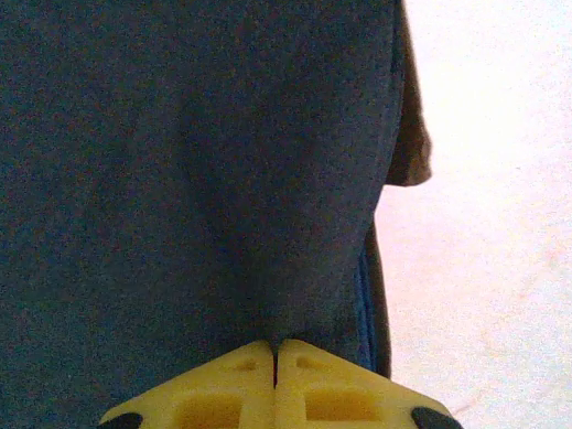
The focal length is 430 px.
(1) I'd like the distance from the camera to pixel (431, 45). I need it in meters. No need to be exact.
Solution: I'd say 0.15 m.
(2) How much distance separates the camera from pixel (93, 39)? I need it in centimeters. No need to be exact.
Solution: It's about 12 cm away.
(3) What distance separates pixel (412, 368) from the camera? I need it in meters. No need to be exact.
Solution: 0.17 m.
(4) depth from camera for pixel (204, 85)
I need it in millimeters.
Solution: It's 130 mm away.
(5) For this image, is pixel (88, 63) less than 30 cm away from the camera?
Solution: yes
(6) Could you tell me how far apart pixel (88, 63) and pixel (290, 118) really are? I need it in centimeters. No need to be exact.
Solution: About 6 cm, straight-line.
